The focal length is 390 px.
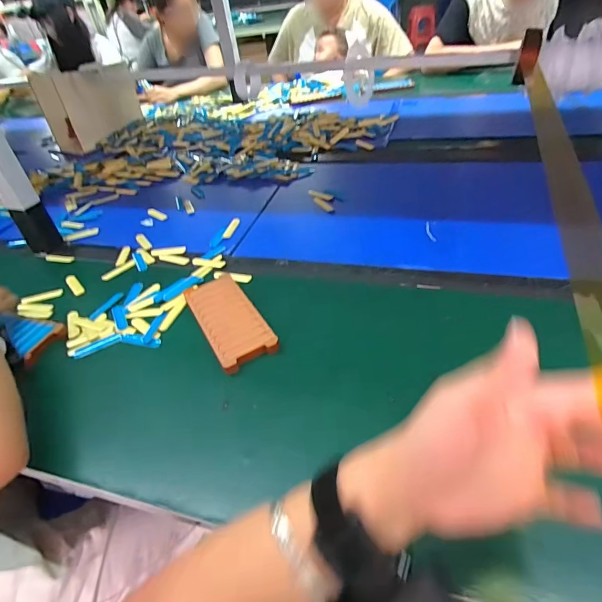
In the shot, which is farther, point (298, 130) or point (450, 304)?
point (298, 130)

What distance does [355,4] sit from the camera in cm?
153.8

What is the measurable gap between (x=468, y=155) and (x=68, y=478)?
88.0cm

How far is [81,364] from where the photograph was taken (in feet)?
1.656

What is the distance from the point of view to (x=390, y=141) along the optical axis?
0.944 metres

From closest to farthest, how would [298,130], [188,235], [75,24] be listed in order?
[188,235] < [298,130] < [75,24]

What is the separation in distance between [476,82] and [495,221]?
997 millimetres

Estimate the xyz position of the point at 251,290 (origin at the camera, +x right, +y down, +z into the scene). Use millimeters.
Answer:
(-70, -15, 559)

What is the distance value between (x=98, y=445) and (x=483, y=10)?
1663 mm

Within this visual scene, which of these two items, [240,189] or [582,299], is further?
[240,189]

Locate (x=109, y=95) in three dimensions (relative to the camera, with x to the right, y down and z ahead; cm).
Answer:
(-55.7, -59.7, 114.2)

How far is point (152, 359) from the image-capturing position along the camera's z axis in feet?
1.637

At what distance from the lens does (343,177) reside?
815 millimetres

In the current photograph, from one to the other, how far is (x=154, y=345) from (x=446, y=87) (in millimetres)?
1338

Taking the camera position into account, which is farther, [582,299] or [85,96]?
[85,96]

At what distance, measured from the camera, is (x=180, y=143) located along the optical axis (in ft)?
3.527

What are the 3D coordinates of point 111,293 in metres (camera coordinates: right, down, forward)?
(-0.293, -0.012, 0.610)

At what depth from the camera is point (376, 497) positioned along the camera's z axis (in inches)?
8.96

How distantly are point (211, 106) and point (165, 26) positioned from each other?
1.964 ft

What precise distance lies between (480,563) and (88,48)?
2.271m

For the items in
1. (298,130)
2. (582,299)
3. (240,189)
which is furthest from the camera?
(298,130)

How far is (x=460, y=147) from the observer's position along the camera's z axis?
0.856 meters

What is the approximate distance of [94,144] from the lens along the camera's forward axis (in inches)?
44.59
